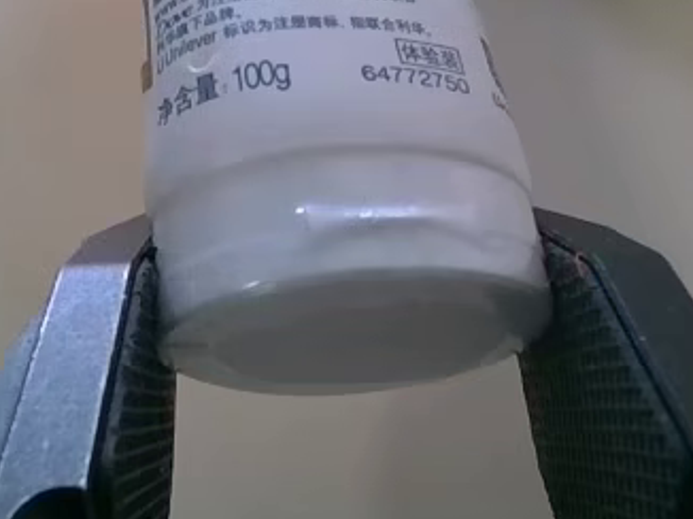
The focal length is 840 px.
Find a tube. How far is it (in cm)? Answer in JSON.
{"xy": [309, 5], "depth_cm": 8.7}
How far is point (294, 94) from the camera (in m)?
0.082
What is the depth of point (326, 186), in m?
0.077
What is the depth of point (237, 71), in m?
0.084
